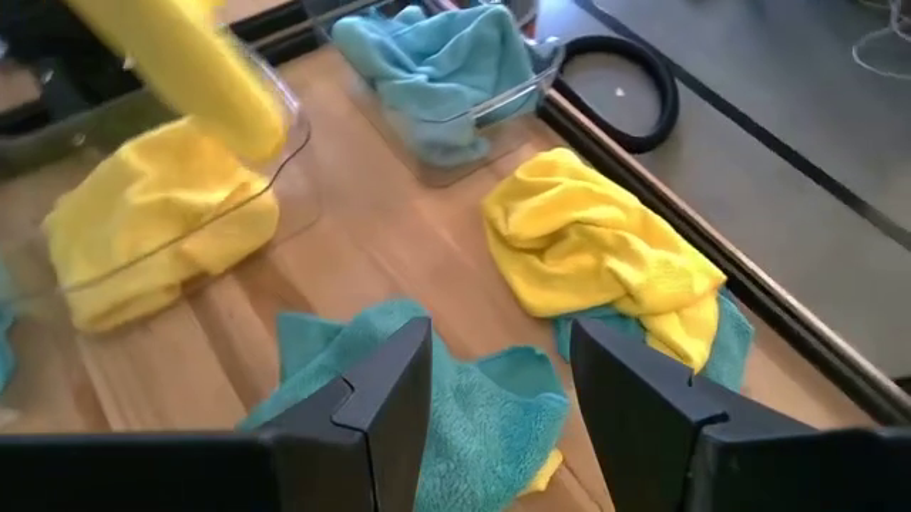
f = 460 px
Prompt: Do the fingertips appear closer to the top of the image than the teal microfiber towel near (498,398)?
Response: yes

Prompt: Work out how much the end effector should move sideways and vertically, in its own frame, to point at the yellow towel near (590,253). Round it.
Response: 10 centimetres to the right, 8 centimetres down

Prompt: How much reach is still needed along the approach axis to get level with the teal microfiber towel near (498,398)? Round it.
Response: 20 centimetres

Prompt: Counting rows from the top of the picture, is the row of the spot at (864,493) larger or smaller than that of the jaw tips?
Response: larger

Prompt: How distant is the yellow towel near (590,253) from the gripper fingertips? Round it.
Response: 31 centimetres

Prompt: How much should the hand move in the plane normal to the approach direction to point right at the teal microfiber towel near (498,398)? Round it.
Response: 2 centimetres to the right, 18 centimetres down

